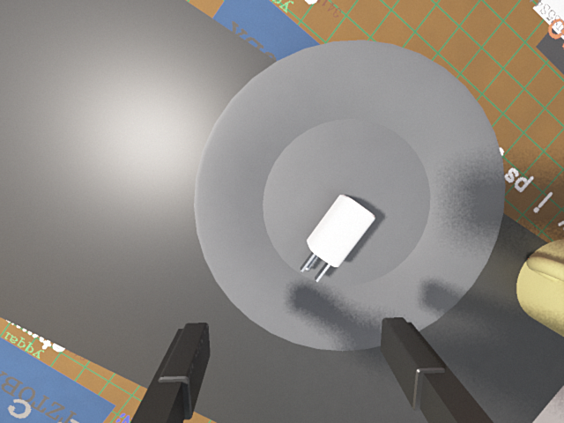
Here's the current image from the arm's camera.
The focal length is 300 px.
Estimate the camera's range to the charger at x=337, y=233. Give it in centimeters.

~19.4 centimeters

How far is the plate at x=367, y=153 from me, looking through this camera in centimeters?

~21.6 centimeters

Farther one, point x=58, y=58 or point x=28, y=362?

point x=28, y=362

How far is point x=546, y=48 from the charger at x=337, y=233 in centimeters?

~20.2 centimeters

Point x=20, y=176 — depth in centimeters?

~21.4 centimeters

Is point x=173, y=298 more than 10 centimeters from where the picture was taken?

yes

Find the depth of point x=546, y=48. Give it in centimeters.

~21.3 centimeters

